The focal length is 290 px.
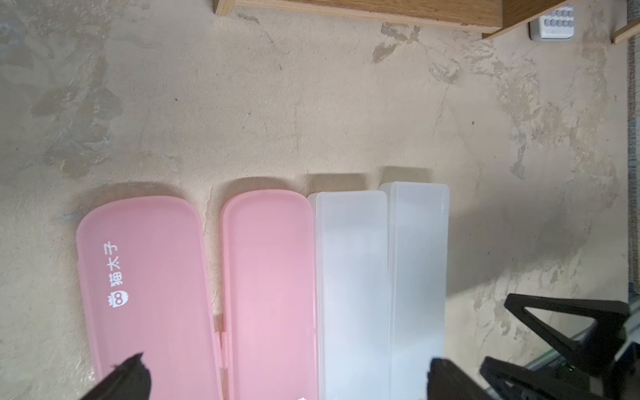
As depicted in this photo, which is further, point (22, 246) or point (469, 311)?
point (469, 311)

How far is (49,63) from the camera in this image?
16.7 cm

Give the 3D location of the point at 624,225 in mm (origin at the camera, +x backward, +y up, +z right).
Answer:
(-566, -42, 530)

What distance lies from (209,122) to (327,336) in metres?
0.191

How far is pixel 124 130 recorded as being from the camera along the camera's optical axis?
18.7cm

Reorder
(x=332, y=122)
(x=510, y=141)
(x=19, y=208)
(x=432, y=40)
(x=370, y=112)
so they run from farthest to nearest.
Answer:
(x=510, y=141)
(x=432, y=40)
(x=370, y=112)
(x=332, y=122)
(x=19, y=208)

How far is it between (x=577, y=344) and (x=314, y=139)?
293 millimetres

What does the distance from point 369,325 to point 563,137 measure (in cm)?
40.2

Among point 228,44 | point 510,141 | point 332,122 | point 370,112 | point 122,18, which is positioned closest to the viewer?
point 122,18

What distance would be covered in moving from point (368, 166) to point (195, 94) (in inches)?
6.39

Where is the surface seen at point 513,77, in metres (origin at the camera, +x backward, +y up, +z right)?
(-0.397, 0.144, 0.240)

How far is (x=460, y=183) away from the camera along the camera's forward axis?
35.1 cm

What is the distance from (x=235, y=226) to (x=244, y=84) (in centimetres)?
10.4

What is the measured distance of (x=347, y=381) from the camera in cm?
26.0

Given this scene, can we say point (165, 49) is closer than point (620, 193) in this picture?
Yes

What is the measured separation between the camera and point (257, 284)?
0.711 ft

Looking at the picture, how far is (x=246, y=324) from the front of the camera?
0.695 ft

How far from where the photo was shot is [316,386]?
244 mm

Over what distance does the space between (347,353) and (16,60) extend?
12.10 inches

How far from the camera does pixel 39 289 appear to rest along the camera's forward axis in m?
0.165

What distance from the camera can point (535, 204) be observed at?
0.426m

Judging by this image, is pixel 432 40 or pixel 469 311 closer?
pixel 432 40

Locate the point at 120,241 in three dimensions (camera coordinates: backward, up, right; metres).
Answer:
(-0.170, -0.024, -0.124)
